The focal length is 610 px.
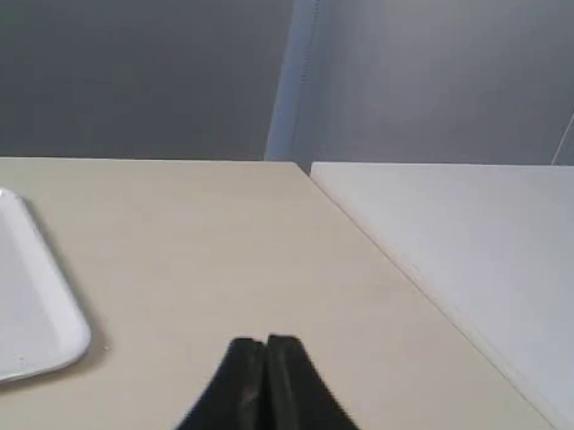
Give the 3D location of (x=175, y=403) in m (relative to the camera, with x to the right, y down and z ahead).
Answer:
(-0.069, 0.117, 0.378)

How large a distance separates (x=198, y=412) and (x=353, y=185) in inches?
26.01

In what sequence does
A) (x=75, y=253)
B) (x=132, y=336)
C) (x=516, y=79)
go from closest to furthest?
1. (x=132, y=336)
2. (x=75, y=253)
3. (x=516, y=79)

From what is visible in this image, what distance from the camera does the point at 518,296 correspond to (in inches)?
22.71

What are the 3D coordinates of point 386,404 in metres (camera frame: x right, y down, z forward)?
(0.067, 0.128, 0.415)

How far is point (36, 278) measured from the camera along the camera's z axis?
0.457 metres

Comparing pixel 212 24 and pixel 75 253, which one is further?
pixel 212 24

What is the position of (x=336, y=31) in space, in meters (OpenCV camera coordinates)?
(0.081, -0.303, 1.014)

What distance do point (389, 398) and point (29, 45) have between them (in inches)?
25.47

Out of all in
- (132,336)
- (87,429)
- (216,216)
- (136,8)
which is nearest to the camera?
(87,429)

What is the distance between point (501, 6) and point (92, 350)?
40.39 inches

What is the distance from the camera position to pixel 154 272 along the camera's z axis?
0.498 metres

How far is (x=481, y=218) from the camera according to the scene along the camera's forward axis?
2.362 ft

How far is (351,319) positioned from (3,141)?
1.898 ft

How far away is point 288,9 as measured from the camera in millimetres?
951

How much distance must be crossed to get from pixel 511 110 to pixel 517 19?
195 millimetres

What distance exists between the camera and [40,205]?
55.8 cm

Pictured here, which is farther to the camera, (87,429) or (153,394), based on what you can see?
(153,394)

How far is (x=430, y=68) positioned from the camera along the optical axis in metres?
1.144

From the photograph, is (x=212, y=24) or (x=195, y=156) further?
(x=195, y=156)

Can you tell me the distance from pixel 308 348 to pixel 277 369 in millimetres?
360

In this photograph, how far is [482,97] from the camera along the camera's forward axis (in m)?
1.242

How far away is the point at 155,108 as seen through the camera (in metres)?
0.919
